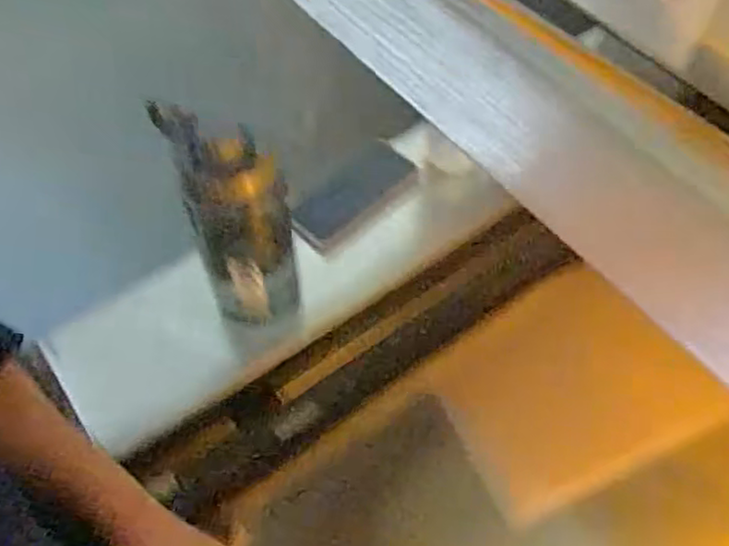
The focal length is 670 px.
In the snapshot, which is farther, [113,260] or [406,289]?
[113,260]

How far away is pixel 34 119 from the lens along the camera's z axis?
38.92 inches

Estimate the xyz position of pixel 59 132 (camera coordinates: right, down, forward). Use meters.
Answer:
(-0.458, -0.212, 1.003)

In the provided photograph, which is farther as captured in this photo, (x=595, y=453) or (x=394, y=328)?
(x=595, y=453)

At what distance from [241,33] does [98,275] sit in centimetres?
48.4

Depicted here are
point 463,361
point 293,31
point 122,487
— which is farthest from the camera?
point 463,361

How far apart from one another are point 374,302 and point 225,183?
28.9 cm

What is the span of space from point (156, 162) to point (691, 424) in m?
0.885

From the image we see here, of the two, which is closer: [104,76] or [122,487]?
[122,487]

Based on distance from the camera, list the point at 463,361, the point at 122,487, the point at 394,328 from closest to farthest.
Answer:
the point at 122,487 → the point at 394,328 → the point at 463,361

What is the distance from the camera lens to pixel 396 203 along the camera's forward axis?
2.529ft

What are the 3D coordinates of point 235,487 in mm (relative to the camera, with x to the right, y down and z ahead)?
(-128, 214, 665)

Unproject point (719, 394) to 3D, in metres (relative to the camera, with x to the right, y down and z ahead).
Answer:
(0.489, 0.167, 0.920)

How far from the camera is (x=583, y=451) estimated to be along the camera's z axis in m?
0.997

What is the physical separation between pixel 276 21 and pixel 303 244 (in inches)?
12.38

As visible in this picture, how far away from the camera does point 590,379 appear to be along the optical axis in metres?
1.002

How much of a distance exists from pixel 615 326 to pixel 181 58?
736 millimetres

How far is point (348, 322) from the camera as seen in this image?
0.731 m

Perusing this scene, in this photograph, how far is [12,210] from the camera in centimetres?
104.9

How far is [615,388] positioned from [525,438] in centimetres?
15.6

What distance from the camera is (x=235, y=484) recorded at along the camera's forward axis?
0.665 m

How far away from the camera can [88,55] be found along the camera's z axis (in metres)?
0.953

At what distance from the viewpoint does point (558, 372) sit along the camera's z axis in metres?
1.021
